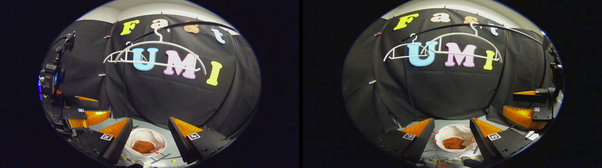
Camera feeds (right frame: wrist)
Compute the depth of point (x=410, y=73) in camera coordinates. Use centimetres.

54.1 centimetres.

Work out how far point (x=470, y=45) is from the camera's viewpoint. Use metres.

That's 0.538 metres.

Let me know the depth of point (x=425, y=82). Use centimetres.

Estimated at 60.8 centimetres.

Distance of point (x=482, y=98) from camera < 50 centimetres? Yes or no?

No

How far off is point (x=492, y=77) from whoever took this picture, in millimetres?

688 millimetres.

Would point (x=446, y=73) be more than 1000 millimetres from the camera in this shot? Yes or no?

No

